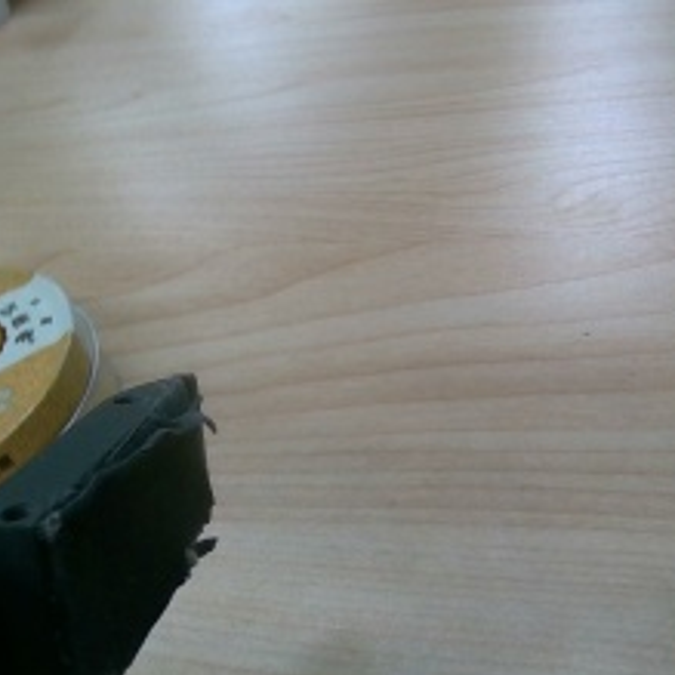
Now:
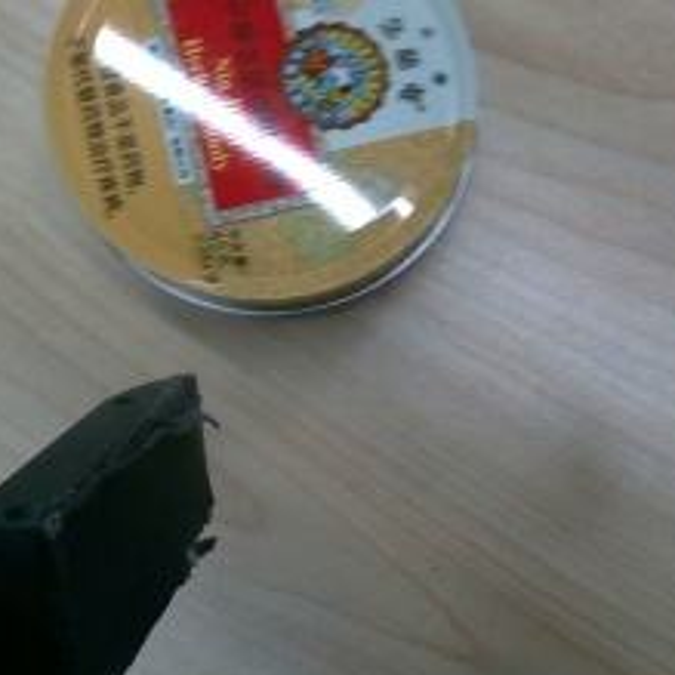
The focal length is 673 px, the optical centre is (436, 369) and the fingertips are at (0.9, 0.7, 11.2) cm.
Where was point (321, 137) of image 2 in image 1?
out of view
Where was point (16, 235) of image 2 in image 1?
out of view
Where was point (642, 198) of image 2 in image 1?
[279, 351]
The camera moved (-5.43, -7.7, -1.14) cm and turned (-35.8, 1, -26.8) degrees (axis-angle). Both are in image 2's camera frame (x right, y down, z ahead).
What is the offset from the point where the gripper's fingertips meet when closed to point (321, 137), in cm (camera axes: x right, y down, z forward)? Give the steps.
Same point in image 1: out of view, so can't triangulate
Estimated depth ~ 10.8 cm
Right of the camera = (x - centre x) * depth / focal length = (321 - 436) * 10.8 / 673 = -1.8 cm
Down from the camera = (y - centre y) * depth / focal length = (137 - 369) * 10.8 / 673 = -3.7 cm
From the fingertips = (right, down, depth) - fingertips = (-1.8, -3.7, 10.8) - (0.9, 0.7, 11.2) = (-2.7, -4.4, -0.4) cm
Between the fingers? no
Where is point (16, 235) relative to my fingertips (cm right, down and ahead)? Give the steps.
Same point in image 1: out of view, so can't triangulate
Estimated depth ~ 12.4 cm
Right of the camera = (x - centre x) * depth / focal length = (16 - 436) * 12.4 / 673 = -7.7 cm
Down from the camera = (y - centre y) * depth / focal length = (235 - 369) * 12.4 / 673 = -2.5 cm
From the fingertips = (right, down, depth) - fingertips = (-7.7, -2.5, 12.4) - (0.9, 0.7, 11.2) = (-8.6, -3.2, 1.2) cm
Between the fingers? no
